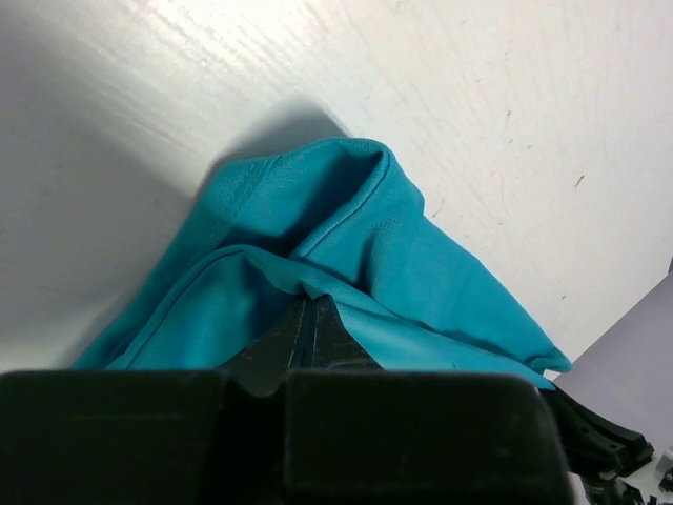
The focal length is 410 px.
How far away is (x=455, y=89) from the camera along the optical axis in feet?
0.574

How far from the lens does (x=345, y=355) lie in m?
0.088

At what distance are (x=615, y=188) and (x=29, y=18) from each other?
388 mm

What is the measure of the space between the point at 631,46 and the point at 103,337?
0.296 m

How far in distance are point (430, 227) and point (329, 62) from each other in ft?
0.365

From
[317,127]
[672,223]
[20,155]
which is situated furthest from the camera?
[672,223]

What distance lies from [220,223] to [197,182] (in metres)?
0.016

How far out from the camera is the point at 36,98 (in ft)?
0.334

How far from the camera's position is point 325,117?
5.87 inches

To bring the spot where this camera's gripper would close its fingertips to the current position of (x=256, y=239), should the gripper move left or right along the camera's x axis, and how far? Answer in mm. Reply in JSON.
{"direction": "left", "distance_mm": 23}

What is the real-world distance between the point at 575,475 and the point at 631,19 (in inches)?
21.17

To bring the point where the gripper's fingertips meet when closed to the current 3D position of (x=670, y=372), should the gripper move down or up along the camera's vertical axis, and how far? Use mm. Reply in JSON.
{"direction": "down", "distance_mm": 192}

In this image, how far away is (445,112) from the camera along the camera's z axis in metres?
0.180

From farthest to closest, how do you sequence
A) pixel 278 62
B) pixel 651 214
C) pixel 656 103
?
pixel 651 214
pixel 656 103
pixel 278 62

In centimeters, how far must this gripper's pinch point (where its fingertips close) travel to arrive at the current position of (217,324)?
4.3

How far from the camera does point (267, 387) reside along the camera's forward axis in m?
0.067

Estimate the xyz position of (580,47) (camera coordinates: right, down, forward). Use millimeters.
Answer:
(124, -103, 201)

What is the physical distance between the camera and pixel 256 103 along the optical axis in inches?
5.21

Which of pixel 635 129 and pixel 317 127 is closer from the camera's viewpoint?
pixel 317 127

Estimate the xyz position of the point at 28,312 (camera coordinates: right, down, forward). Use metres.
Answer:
(-0.100, 0.019, 0.136)

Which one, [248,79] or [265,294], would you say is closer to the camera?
[248,79]

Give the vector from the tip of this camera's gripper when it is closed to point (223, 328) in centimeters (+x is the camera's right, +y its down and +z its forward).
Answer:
(-3.7, 1.3, 1.8)

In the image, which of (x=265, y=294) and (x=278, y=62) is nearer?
(x=278, y=62)

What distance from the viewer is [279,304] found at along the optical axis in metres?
0.166

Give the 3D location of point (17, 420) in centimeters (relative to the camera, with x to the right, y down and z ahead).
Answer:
(-2.4, 1.3, 3.2)

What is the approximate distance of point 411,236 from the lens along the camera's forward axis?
208mm

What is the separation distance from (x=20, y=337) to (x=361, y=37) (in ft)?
0.506
